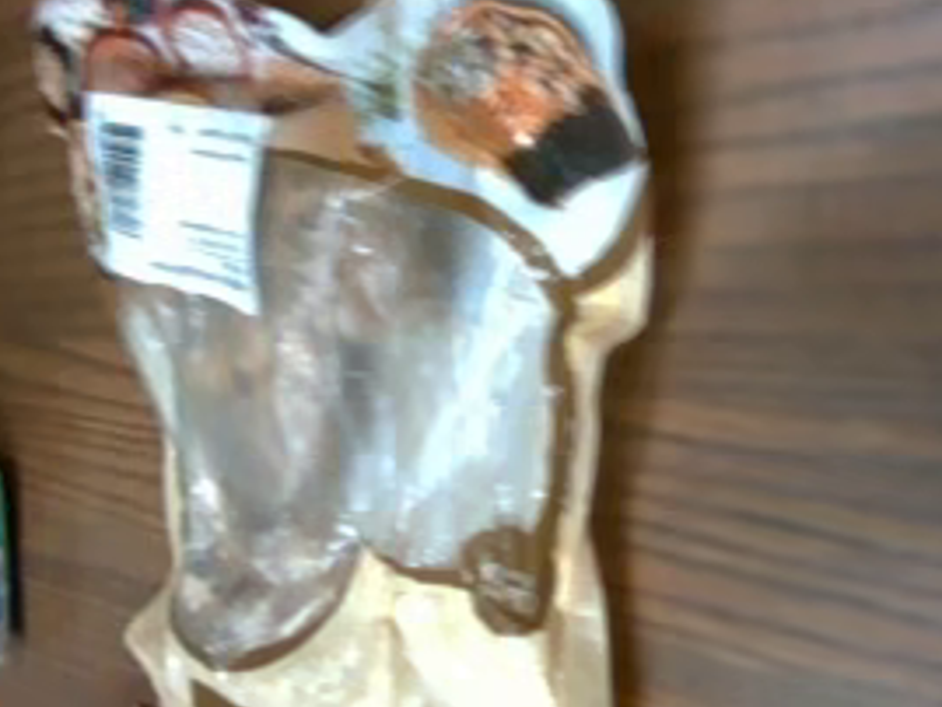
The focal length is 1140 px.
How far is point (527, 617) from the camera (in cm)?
22.5
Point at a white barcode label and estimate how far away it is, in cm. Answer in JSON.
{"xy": [162, 180], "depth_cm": 22.8}
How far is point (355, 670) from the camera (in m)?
0.249
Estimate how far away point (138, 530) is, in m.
0.325
